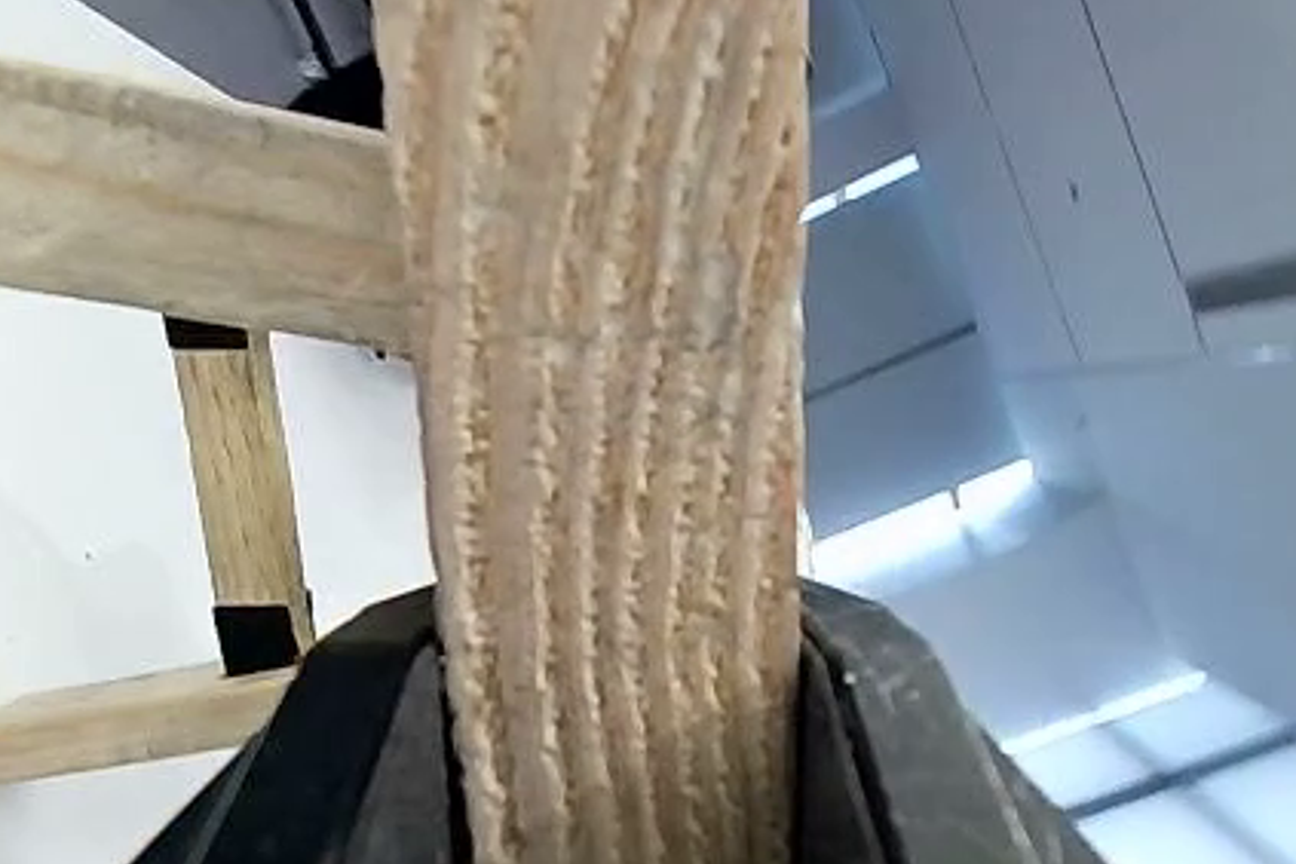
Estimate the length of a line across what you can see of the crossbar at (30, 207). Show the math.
Real span ≈ 2.0 cm
Endpoints: (18, 285), (53, 67)
Span in the image = √((53 - 18)² + (285 - 67)²) = 221 px
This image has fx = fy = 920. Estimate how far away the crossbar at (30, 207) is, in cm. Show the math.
Depth = focal length × real span / span in the image = 920 × 2.0 / 221 = 8.3 cm
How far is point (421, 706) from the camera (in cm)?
7.0
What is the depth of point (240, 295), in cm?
9.4
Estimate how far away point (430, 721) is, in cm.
7.1
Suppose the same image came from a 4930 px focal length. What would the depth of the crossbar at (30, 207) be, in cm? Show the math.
Depth = focal length × real span / span in the image = 4930 × 2.0 / 221 = 44.6 cm
